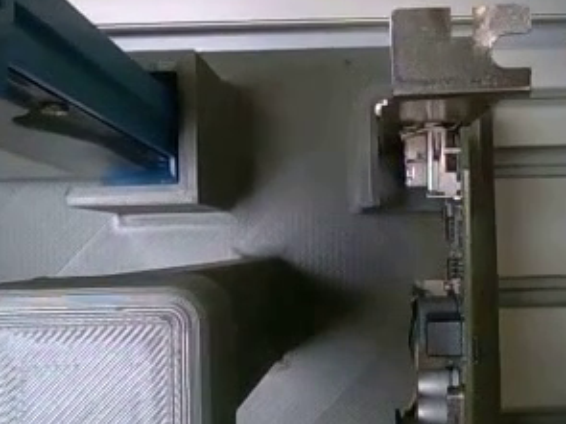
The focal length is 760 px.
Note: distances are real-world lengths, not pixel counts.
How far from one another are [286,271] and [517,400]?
0.079 meters

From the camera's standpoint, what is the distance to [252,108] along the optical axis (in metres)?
0.229

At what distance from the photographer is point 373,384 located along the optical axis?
0.720 ft

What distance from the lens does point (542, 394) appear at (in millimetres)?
220

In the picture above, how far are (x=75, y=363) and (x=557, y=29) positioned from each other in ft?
0.626

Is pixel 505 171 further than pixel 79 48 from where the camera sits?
Yes

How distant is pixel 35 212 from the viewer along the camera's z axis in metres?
0.232

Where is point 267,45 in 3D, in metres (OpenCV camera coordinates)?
(-0.004, -0.051, 0.235)

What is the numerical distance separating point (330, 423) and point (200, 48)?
120mm

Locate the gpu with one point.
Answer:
(480,309)

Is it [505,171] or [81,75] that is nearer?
[81,75]

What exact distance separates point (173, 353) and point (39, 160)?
0.115 m

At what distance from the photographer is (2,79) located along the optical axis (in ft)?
0.366

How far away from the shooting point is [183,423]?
0.082 metres

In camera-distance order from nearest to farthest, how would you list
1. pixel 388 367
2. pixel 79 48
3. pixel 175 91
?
pixel 79 48
pixel 175 91
pixel 388 367

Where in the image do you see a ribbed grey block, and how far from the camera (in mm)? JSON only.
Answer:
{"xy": [91, 403], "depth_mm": 83}

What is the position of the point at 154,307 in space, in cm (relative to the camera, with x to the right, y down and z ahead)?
(-1.4, 1.0, 8.4)

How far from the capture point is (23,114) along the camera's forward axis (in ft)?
0.453

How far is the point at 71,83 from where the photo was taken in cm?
13.2

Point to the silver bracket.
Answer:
[451, 58]

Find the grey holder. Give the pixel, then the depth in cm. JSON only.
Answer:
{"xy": [156, 405], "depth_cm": 8.2}
